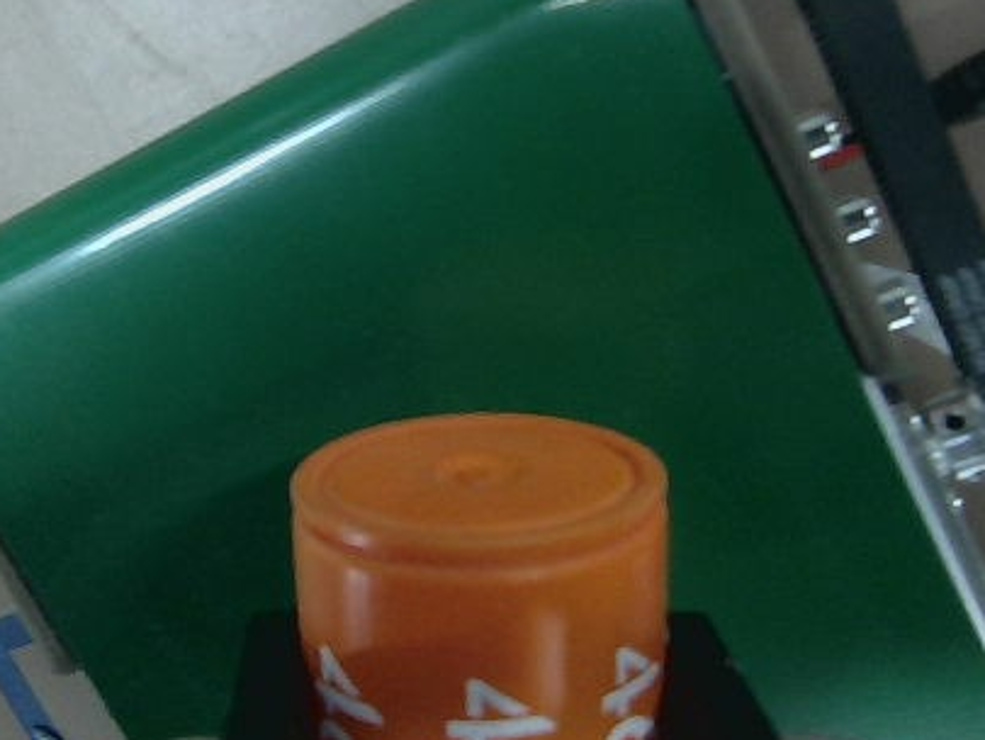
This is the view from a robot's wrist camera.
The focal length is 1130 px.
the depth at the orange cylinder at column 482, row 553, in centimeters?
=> 12.3 centimetres
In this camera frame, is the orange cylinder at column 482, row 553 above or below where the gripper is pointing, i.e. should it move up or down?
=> Up
